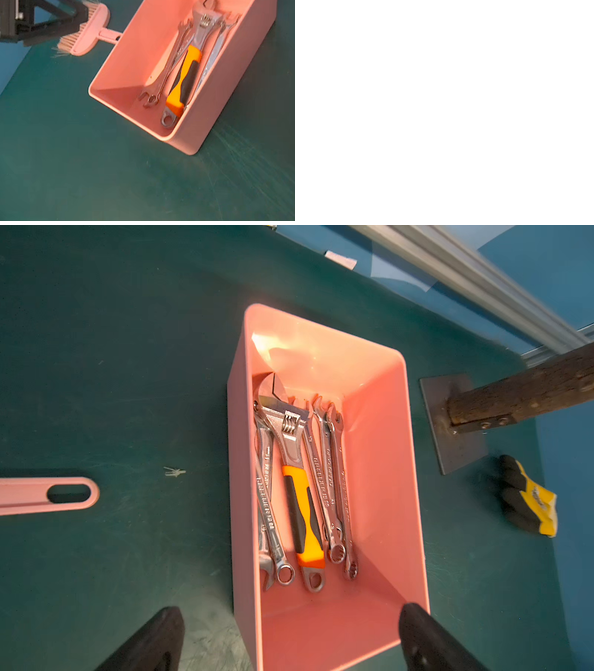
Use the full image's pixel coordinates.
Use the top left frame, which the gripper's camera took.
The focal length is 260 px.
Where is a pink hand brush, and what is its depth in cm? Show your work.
Pixel: (87, 36)
Endpoints: (79, 55), (108, 9)
Size in pixels = √((108 - 79)² + (55 - 9)²) = 54 px
Real size ≈ 11.2 cm
Depth = focal length × real size / size in pixels = 260 × 11.2 / 54 = 53.9 cm
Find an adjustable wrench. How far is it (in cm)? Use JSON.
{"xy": [185, 79], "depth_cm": 36.1}
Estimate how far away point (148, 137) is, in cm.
38.6
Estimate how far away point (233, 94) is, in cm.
34.2
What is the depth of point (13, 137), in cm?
56.9
